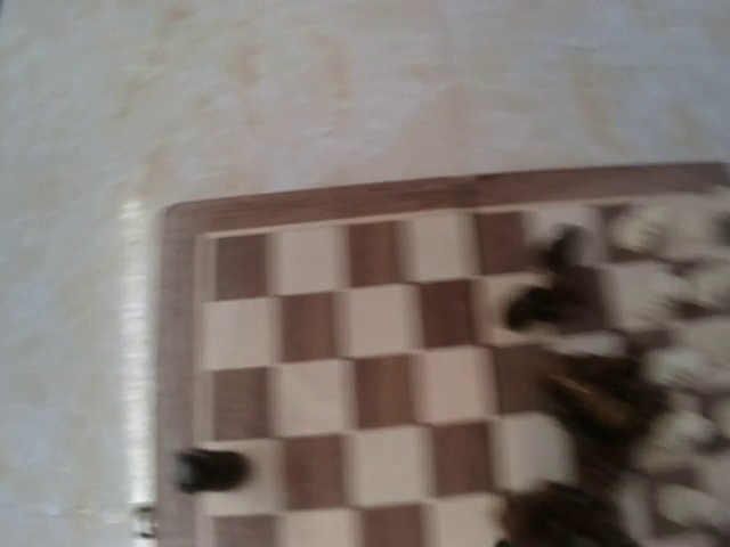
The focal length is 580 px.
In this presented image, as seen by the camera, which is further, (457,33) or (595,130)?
(457,33)

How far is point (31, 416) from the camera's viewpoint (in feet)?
0.866

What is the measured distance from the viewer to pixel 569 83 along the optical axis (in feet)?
1.027

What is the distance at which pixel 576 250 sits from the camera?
253 mm

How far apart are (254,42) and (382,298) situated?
0.608ft

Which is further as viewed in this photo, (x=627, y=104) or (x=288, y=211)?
(x=627, y=104)

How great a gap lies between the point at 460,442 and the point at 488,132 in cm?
16.5

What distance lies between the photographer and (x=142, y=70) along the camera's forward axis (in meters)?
0.331

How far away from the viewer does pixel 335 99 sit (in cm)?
31.6

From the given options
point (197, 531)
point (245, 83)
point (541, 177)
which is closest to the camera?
point (197, 531)

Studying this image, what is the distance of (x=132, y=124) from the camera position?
31.8 centimetres

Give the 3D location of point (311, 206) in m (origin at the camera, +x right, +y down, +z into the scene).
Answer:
(-0.022, -0.031, 0.266)

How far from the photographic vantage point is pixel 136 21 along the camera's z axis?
0.345m

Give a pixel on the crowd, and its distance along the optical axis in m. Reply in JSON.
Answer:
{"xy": [616, 389], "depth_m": 0.222}

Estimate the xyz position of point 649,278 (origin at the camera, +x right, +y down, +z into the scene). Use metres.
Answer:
(0.131, 0.002, 0.247)

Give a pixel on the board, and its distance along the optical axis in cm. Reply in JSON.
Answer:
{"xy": [343, 320], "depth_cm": 24.7}

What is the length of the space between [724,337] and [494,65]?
19.1 cm

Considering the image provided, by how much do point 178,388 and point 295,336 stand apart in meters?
0.056

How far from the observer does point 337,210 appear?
10.42 inches
